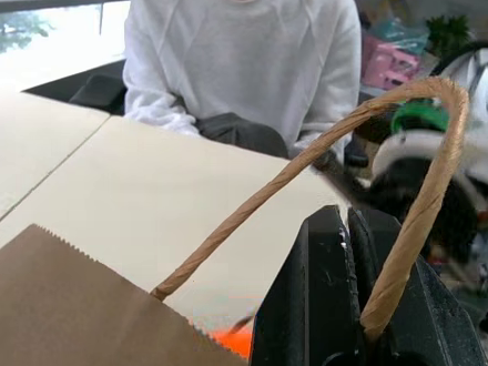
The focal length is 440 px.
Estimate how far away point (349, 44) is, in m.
0.854
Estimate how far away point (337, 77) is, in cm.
89.0
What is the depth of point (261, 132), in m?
0.791
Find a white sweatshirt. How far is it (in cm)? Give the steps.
Location: (273, 58)
Edge pixels: (126, 50), (360, 57)
Apparent size = √((360 − 126)² + (57 − 50)²) = 234 px
True size ≈ 46.7 cm
Depth = focal length × true size / apparent size = 440 × 46.7 / 234 = 87.8 cm
